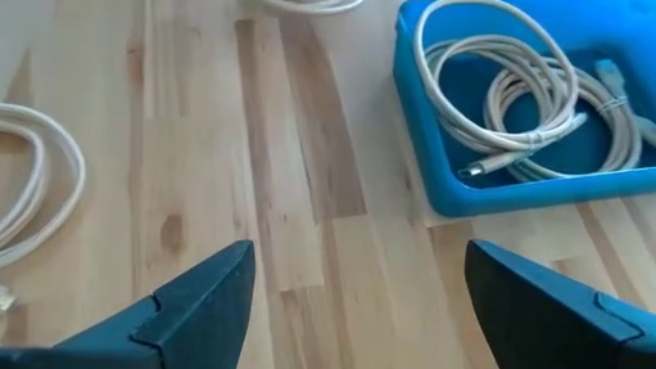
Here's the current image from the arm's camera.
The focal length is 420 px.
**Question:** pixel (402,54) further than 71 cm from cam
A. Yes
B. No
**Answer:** B

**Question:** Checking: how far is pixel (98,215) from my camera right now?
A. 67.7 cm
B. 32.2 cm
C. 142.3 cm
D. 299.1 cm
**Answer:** B

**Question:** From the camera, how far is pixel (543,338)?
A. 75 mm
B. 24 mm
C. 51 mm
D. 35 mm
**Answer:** A

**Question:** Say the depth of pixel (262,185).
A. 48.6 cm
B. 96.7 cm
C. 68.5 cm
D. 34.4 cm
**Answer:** D

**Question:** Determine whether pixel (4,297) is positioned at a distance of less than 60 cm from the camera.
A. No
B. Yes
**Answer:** B

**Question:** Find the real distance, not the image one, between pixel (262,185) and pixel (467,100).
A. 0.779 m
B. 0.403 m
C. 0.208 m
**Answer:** C

